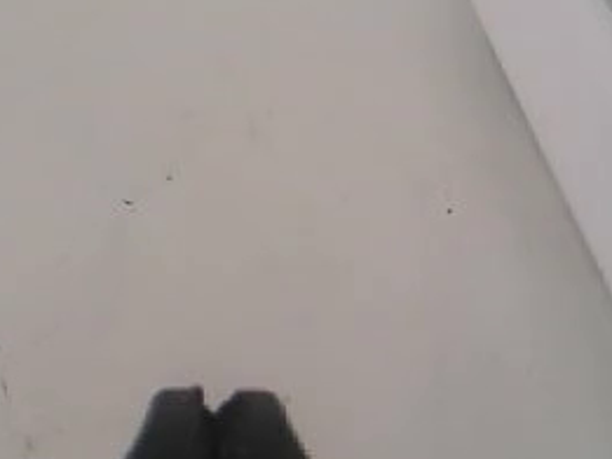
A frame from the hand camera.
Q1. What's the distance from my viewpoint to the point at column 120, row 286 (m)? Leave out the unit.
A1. 0.305

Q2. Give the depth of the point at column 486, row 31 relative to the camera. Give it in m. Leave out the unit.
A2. 0.388

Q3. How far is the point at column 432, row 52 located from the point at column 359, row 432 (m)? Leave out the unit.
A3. 0.151

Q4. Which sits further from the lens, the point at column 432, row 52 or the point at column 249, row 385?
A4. point at column 432, row 52

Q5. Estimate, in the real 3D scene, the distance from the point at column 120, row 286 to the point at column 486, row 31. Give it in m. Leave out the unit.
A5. 0.159

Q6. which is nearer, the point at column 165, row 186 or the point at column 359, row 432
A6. point at column 359, row 432

